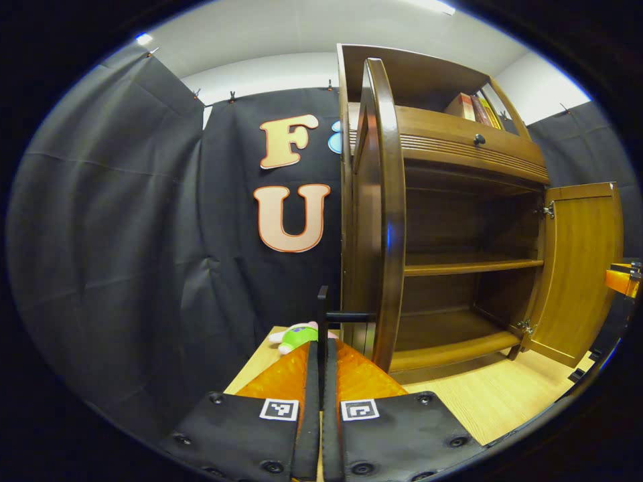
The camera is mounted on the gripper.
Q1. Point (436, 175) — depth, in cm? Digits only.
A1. 38.9

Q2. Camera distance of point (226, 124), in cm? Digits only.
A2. 87.4

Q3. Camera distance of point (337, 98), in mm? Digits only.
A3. 896

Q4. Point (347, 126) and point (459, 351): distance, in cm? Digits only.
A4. 69.5

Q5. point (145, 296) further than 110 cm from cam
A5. No

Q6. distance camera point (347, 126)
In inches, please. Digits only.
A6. 14.0

